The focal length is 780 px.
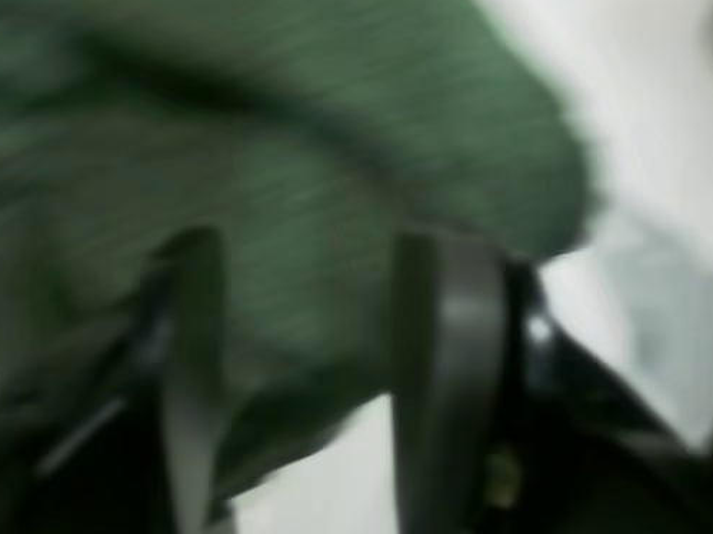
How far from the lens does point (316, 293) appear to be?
0.540 ft

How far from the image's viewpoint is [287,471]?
0.190 meters

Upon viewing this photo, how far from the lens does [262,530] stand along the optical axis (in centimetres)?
18.2

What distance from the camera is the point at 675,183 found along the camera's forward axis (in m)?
0.325

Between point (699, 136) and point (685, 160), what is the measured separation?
0.021 m

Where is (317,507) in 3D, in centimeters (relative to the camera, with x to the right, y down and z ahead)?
(-1.0, 6.1, 19.2)

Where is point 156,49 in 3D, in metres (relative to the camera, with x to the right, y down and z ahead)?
(-0.040, -0.043, 0.158)

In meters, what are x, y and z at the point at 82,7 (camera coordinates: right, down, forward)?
(-0.053, -0.050, 0.153)

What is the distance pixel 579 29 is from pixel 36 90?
0.232m

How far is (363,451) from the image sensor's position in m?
0.203

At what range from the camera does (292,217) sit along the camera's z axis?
16.6 centimetres

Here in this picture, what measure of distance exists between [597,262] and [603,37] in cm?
10.6

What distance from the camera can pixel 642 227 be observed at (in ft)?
0.988

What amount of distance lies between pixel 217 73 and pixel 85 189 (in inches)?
1.42

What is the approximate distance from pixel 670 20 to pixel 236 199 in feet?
0.924

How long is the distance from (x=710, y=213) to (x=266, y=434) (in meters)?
0.248

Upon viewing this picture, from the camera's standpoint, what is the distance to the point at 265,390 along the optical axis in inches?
6.32

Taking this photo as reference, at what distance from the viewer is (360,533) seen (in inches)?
7.72
